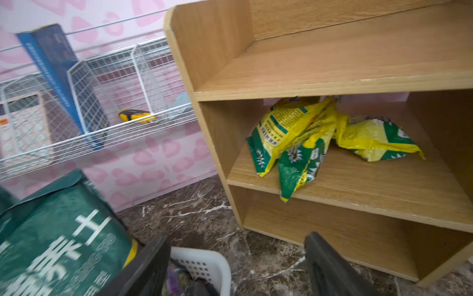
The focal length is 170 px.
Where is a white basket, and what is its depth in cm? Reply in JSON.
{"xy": [206, 263], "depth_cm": 27.6}
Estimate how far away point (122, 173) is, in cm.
53.6
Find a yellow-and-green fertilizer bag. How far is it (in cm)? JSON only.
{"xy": [301, 159], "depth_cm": 20.4}
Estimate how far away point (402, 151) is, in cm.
21.7
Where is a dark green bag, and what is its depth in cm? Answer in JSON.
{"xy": [68, 245], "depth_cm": 18.2}
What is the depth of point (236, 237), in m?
0.394
